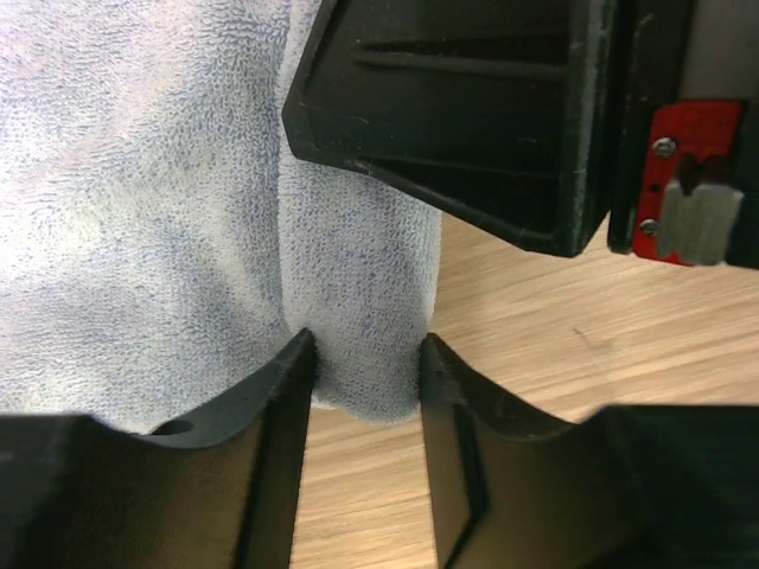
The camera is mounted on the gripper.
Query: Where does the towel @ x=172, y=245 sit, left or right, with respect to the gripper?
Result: Left.
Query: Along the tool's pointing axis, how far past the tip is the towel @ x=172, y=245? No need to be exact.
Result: 16 mm.
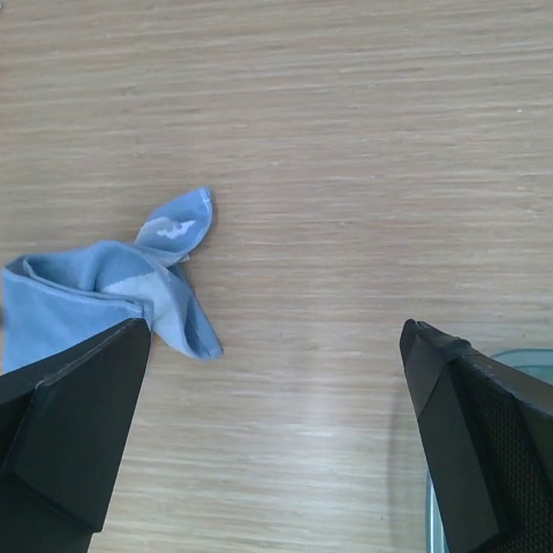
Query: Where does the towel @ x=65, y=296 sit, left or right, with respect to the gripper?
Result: Left.
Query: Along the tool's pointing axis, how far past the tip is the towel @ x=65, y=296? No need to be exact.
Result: 178 mm.
